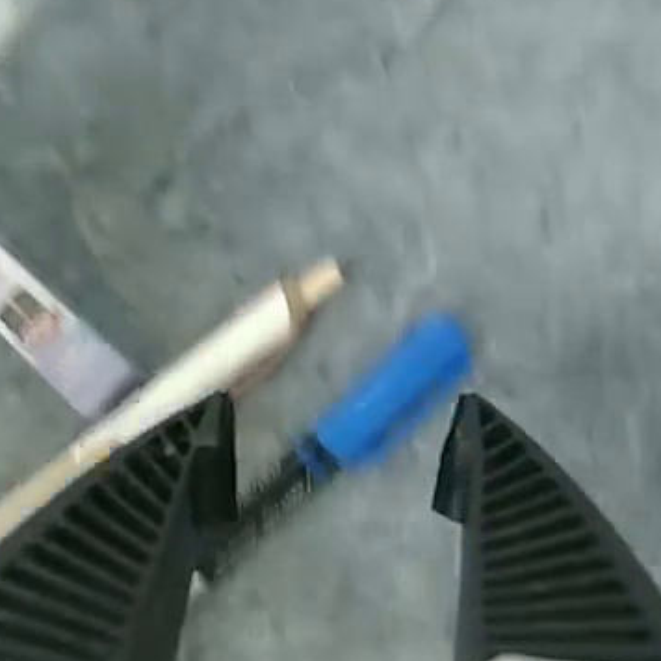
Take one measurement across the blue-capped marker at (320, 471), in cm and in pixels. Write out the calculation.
True size ≈ 8.3 cm
Opposite edges: (212, 580), (463, 329)
Size in pixels = √((463 - 212)² + (580 - 329)²) = 355 px
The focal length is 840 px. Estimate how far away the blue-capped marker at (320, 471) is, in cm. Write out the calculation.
Depth = focal length × true size / size in pixels = 840 × 8.3 / 355 = 19.6 cm
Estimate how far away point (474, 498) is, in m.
0.109
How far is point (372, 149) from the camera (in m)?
0.223
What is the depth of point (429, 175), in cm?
21.7
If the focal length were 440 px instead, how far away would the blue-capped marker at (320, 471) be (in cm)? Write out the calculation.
Depth = focal length × true size / size in pixels = 440 × 8.3 / 355 = 10.3 cm
